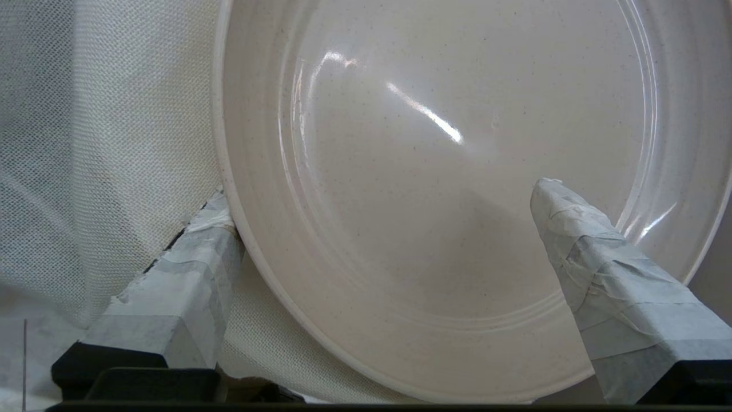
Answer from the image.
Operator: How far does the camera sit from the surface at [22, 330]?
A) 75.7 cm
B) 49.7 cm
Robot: B
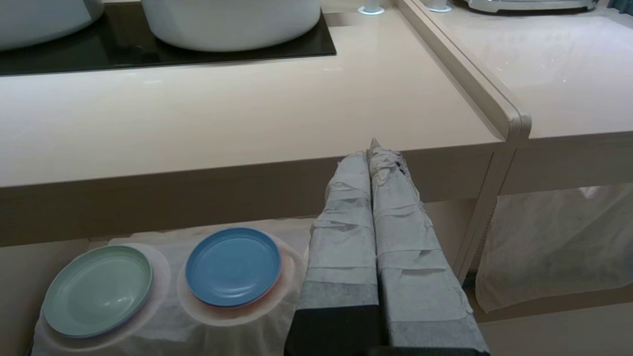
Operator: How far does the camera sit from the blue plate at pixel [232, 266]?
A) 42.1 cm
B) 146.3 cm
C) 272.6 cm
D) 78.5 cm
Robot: D
